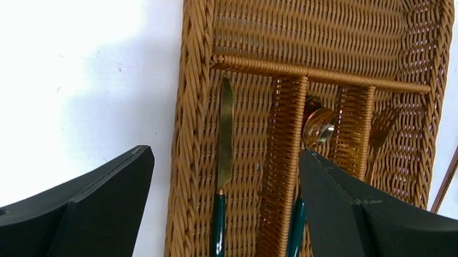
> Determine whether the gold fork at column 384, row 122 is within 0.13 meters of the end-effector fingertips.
Nope
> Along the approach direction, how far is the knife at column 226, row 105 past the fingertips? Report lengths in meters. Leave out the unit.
0.130
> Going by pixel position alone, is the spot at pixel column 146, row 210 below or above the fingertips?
Below
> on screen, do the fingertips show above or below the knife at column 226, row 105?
Below
